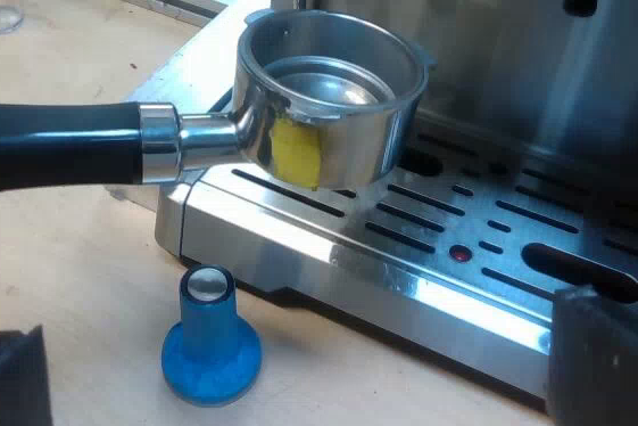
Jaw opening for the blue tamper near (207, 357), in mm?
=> 47 mm
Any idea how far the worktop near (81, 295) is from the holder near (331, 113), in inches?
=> 9.5 in
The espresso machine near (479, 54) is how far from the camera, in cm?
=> 37.7 cm
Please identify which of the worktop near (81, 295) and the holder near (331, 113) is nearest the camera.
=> The holder
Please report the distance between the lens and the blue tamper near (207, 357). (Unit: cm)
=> 33.3 cm
